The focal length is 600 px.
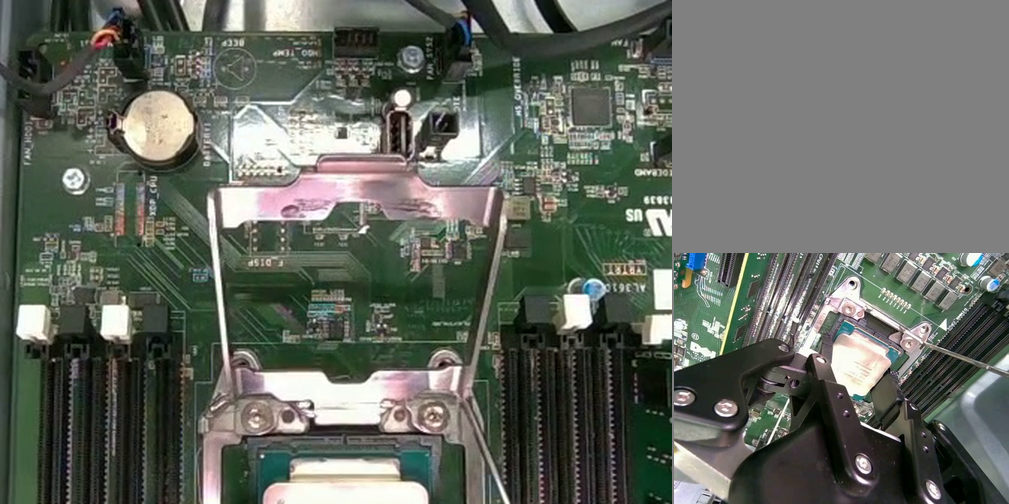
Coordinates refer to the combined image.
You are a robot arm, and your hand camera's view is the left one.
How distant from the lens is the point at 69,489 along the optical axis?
0.15m

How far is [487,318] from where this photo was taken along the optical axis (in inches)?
6.51

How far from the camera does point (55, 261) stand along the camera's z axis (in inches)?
6.32

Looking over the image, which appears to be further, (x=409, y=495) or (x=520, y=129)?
(x=520, y=129)

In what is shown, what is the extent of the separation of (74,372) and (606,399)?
0.467 ft

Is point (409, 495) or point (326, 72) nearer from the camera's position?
point (409, 495)

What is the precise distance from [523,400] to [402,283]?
4.5 centimetres

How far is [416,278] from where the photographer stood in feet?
0.55

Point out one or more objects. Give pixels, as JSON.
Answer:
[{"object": "cpu cover", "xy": [357, 193]}]

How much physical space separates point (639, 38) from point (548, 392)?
10.7 cm

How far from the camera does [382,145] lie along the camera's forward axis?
167mm

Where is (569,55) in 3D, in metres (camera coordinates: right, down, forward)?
(0.068, -0.057, 0.178)

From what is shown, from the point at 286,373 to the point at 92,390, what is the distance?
52mm

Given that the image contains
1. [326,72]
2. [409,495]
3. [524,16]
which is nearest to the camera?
[409,495]

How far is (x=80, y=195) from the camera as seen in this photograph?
16.4cm

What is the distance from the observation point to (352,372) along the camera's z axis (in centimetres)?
16.1

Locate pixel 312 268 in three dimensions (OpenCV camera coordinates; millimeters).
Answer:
(-7, 5, 165)

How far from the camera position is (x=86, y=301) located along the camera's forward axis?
0.523 ft
